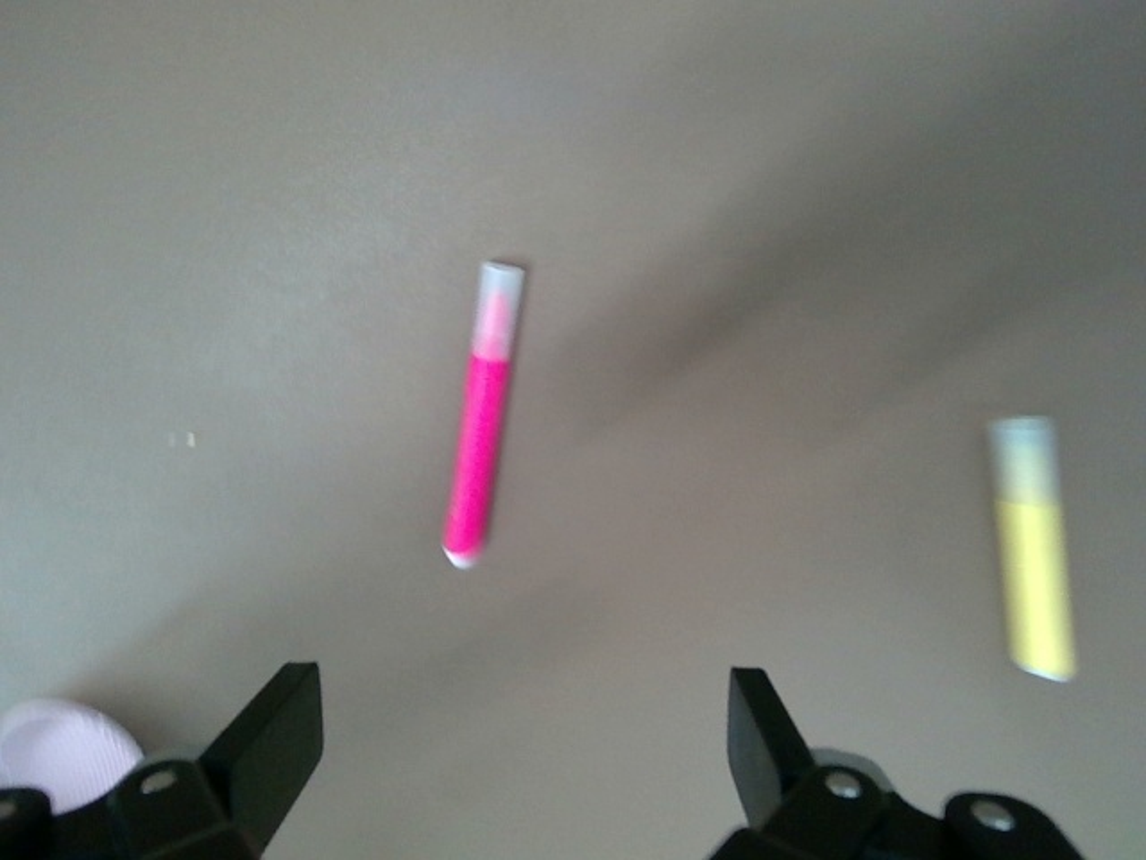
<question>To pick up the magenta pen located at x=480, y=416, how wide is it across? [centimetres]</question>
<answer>1.8</answer>
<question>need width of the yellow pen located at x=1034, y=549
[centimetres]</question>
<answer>3.0</answer>
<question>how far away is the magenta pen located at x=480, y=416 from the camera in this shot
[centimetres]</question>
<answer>29.7</answer>
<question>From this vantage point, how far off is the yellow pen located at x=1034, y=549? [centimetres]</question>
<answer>30.4</answer>
